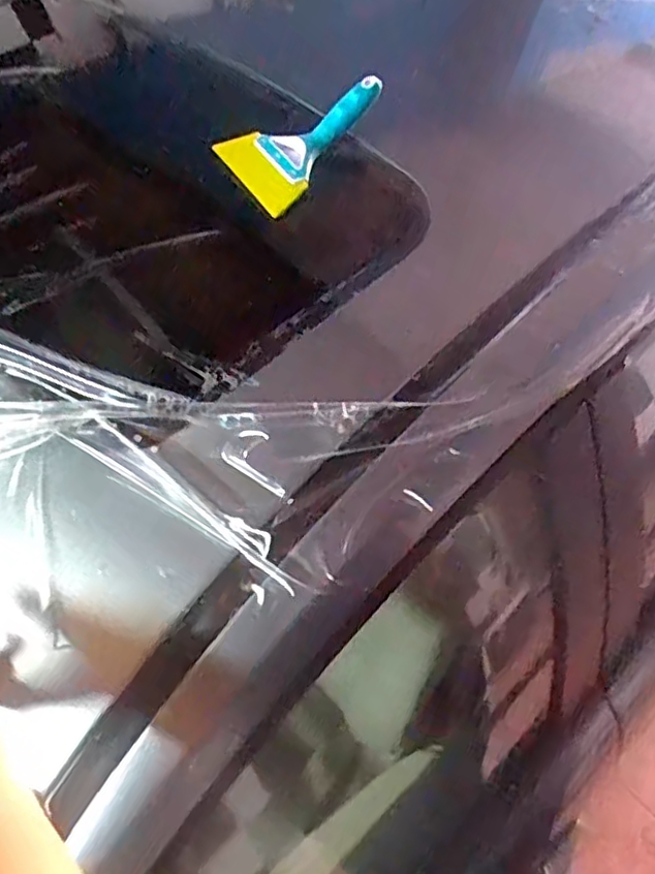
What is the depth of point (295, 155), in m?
0.67
